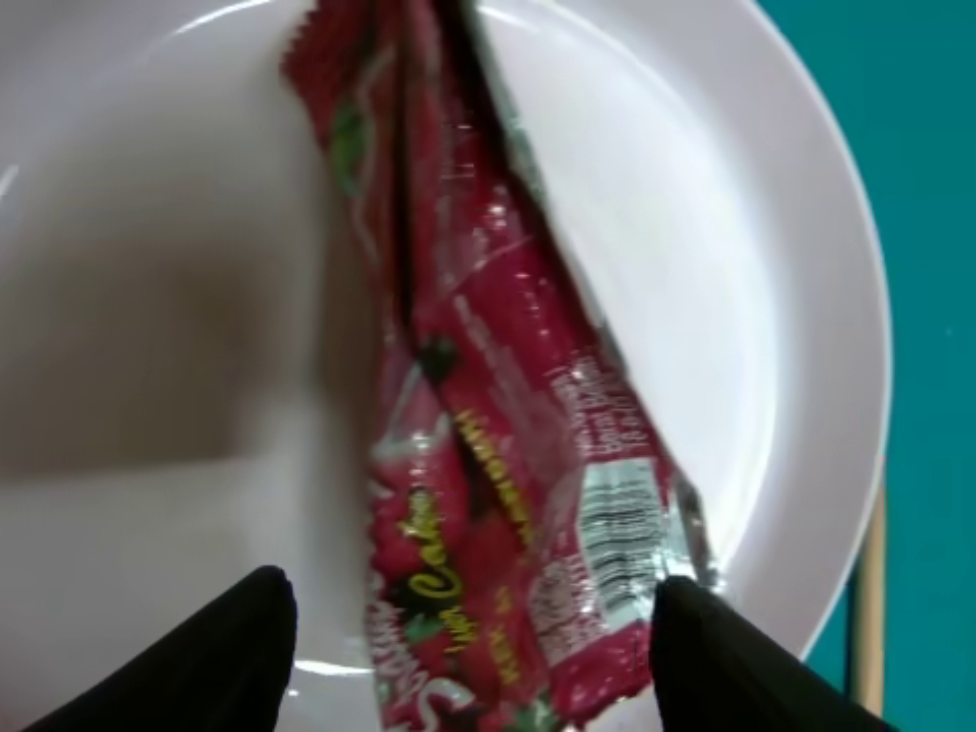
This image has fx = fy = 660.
Operator: Were the teal tray seen at (968,82) exchanged with an item placed at the very middle of the picture, in which direction, right or left, would the item be carried?
Robot: right
Operator: If someone looks at this photo as it is, which side, left or right, should they search for the teal tray seen at (968,82)?
Robot: right
